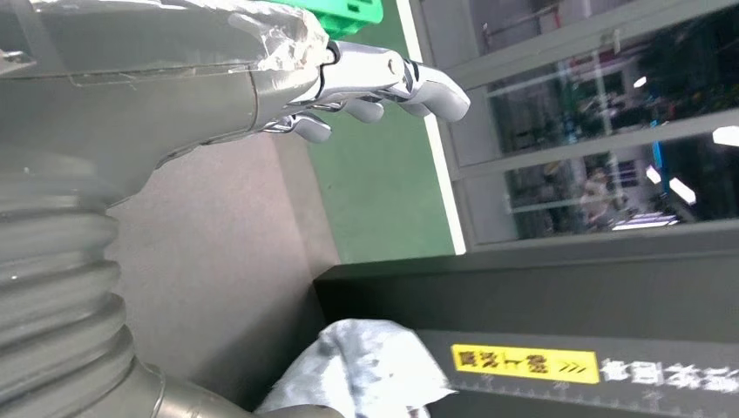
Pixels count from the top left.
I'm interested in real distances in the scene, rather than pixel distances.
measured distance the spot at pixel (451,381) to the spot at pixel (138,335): 20.9 centimetres
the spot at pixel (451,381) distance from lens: 27.8 centimetres
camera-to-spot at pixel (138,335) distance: 20.2 centimetres
